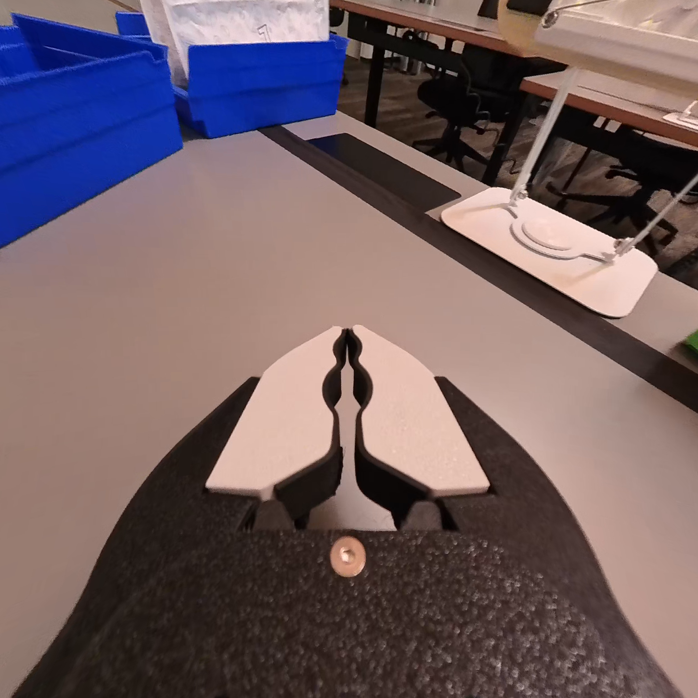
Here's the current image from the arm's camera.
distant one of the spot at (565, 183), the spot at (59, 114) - the spot at (565, 183)
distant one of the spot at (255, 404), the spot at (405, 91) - the spot at (405, 91)
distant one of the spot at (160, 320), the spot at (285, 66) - the spot at (285, 66)
